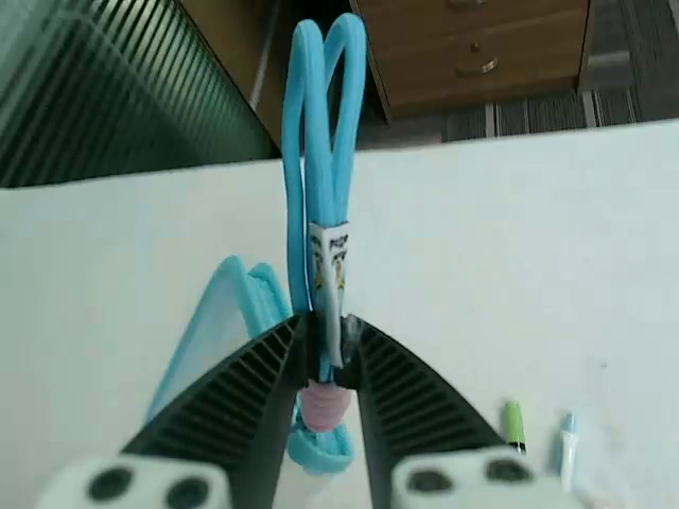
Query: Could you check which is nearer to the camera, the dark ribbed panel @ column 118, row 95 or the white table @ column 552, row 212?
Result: The white table.
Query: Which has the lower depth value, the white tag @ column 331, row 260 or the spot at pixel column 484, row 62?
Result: The white tag @ column 331, row 260.
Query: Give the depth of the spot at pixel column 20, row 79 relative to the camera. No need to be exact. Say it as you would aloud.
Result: Seventy-seven centimetres.
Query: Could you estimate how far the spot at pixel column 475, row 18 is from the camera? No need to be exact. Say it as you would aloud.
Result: One hundred twenty-one centimetres.
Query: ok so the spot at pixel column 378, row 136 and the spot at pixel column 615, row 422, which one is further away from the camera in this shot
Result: The spot at pixel column 378, row 136.
